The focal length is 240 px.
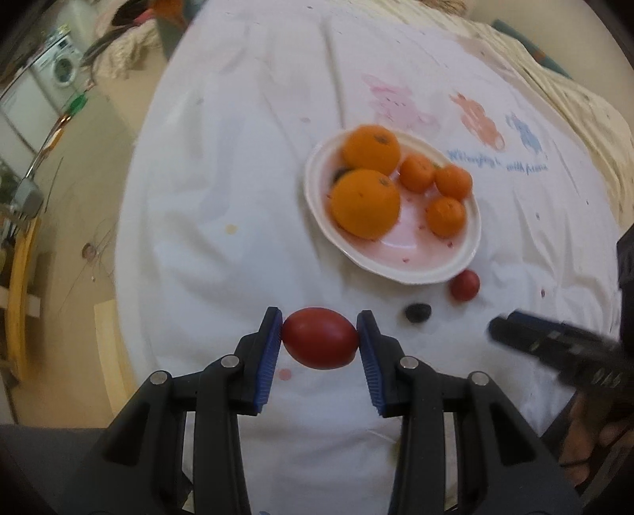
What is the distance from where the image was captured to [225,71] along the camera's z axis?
261 mm

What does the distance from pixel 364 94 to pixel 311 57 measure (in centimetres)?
13.2

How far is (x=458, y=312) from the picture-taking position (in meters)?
0.21

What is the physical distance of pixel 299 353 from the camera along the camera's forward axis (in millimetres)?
108

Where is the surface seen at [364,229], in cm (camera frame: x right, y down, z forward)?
(3.9, -2.1, 20.5)

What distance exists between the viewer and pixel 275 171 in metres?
0.23

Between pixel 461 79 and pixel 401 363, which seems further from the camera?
pixel 461 79

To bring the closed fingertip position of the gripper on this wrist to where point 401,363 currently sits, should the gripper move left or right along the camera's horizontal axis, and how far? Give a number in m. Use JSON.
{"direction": "right", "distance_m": 0.030}

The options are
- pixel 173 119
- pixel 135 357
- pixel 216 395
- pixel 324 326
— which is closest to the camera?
pixel 216 395

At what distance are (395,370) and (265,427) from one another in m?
0.13

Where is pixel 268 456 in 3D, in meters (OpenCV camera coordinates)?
(-0.039, 0.157, 0.138)

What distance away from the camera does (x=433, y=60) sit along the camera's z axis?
15.20 inches

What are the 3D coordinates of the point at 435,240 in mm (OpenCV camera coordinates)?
(125, -15, 240)

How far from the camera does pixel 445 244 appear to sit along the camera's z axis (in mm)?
235

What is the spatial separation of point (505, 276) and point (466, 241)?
0.248ft

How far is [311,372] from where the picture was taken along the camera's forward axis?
0.17 m

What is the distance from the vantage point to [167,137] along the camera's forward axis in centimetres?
22.9

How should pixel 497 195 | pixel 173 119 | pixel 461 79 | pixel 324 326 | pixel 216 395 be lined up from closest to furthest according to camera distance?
1. pixel 216 395
2. pixel 324 326
3. pixel 173 119
4. pixel 497 195
5. pixel 461 79

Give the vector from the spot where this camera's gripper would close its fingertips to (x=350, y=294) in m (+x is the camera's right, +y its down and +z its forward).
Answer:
(0.027, 0.000, 0.075)

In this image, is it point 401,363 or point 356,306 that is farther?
point 356,306

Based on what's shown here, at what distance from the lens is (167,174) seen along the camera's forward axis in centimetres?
21.1

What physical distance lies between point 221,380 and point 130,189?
0.926 feet

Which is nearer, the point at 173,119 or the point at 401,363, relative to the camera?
the point at 401,363

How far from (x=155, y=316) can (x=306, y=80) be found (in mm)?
361

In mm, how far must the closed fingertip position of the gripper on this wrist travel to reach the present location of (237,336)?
81

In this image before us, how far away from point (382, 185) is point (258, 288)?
0.13 m

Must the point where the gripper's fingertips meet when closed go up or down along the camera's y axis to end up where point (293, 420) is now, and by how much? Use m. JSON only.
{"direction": "down", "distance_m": 0.091}
